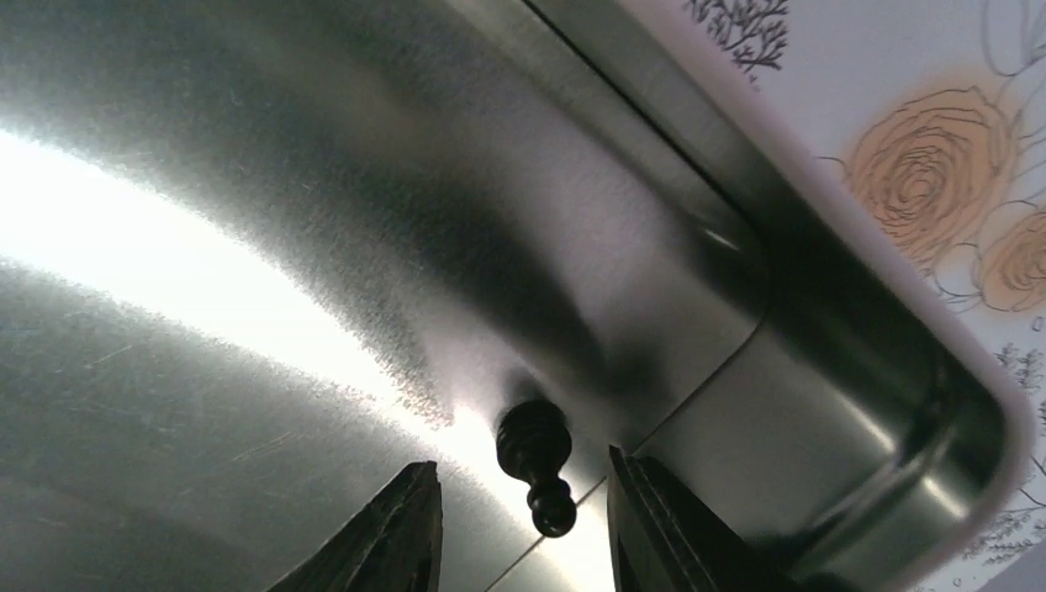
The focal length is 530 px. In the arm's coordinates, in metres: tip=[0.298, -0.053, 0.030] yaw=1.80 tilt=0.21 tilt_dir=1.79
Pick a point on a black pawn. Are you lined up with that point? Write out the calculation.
Black pawn: pixel (537, 463)
Where the gripper would land: (524, 445)
Offset right in the image ~ 0.002 m
Offset up in the image ~ -0.004 m
Image right, in the arm's axes = (cos(yaw), sin(yaw)) = (cos(1.80), sin(1.80)) = (-0.227, 0.974)
Image up, in the arm's axes = (-sin(yaw), cos(yaw)) = (-0.974, -0.227)
Move = offset right * image right + offset up * image up = 0.002 * (-0.227, 0.974) + (-0.004) * (-0.974, -0.227) = (0.003, 0.003) m
Target = tip + move = (0.298, -0.053) + (0.003, 0.003) = (0.301, -0.050) m
Distance to move = sqrt(0.003**2 + 0.003**2) = 0.004 m
Lined up (within 0.02 m)? 0.004 < 0.02, so yes
